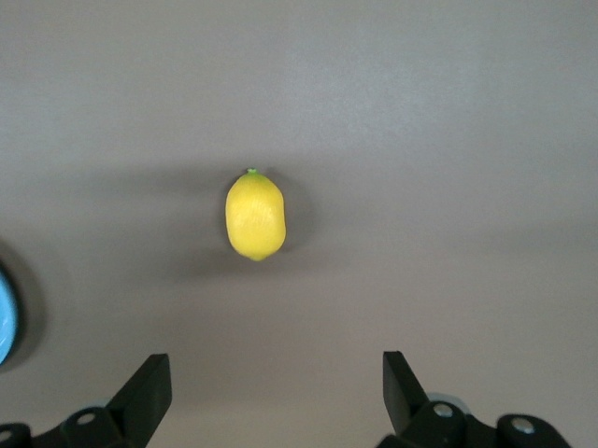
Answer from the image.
The end effector points straight at the lemon @ (255, 216) after shifting 3 cm left and 5 cm up.
Moving straight along its axis, the tool tip reaches the level of the lemon @ (255, 216) after 19 cm.
